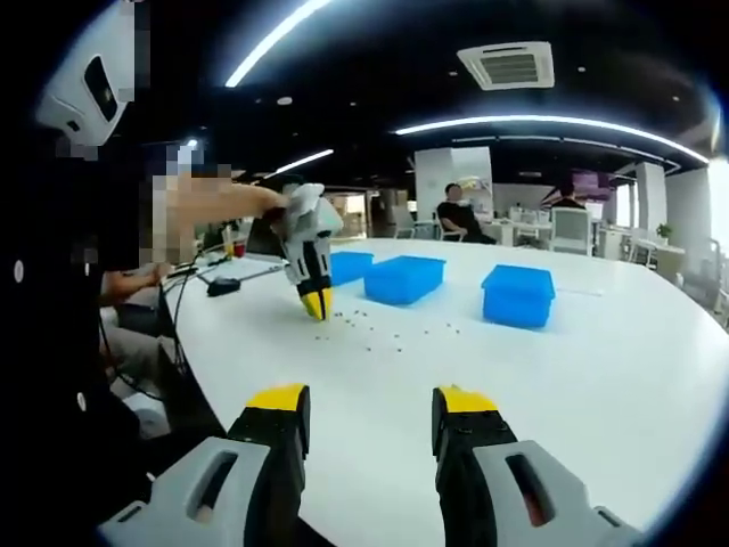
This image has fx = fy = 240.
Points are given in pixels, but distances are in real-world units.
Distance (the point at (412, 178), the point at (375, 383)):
4.85 m
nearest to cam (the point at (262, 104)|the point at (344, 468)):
the point at (344, 468)
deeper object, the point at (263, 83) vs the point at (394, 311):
the point at (263, 83)
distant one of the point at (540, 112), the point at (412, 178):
the point at (412, 178)
